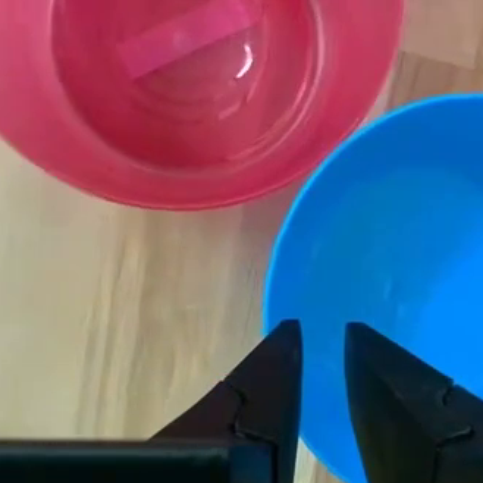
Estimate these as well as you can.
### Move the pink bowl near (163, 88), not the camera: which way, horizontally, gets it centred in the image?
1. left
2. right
2.

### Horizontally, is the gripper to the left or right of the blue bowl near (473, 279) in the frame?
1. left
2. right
1.

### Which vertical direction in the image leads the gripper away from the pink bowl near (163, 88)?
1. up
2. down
2.

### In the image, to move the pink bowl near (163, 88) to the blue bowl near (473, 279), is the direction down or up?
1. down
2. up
1.

